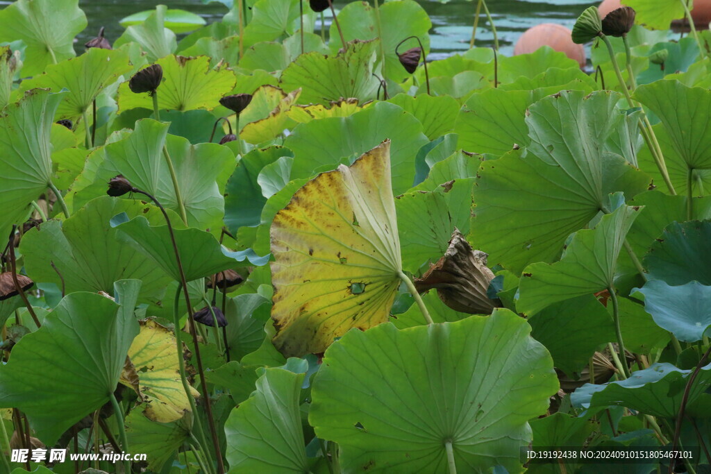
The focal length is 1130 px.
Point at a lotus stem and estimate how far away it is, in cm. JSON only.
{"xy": [646, 123], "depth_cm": 230.5}
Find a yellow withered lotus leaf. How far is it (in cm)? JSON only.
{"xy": [335, 255], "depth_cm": 198.4}
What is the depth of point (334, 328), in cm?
204.6
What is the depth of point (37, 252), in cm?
233.0
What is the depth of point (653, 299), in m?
1.961
